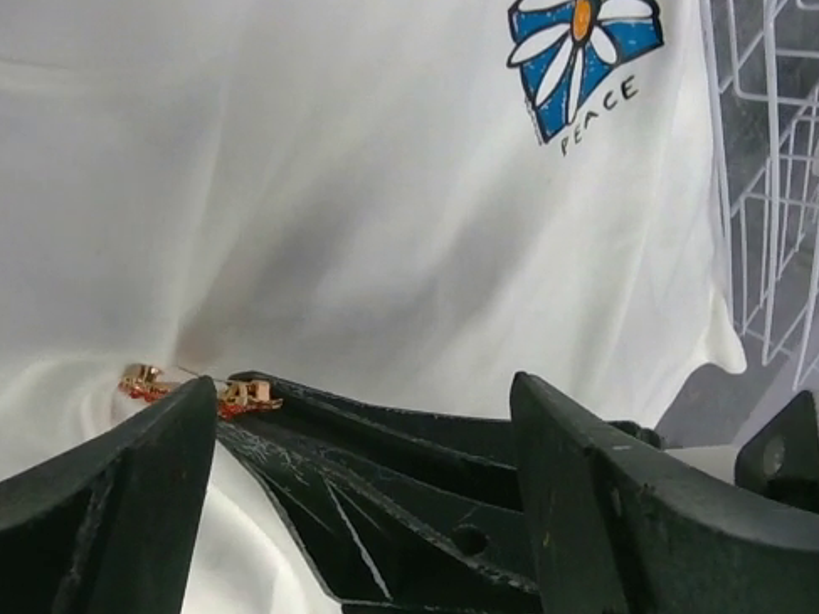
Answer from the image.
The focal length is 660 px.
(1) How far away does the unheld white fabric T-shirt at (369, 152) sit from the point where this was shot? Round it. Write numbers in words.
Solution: twenty-two centimetres
